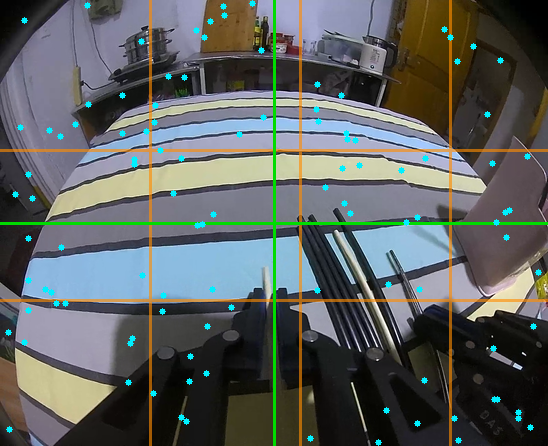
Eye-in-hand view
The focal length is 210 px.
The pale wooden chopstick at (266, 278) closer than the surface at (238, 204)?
Yes
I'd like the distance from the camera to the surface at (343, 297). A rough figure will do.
Depth: 13 cm.
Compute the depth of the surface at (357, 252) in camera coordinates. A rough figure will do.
15 cm.
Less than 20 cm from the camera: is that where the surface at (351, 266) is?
Yes
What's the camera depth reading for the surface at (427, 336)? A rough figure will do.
About 10 cm.
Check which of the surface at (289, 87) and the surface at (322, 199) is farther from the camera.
That would be the surface at (289, 87).
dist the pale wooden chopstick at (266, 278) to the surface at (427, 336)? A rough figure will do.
12 cm
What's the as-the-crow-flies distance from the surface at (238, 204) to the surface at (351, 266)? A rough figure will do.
Estimated: 10 cm.
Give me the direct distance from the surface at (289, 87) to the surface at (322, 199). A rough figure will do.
approx 137 cm
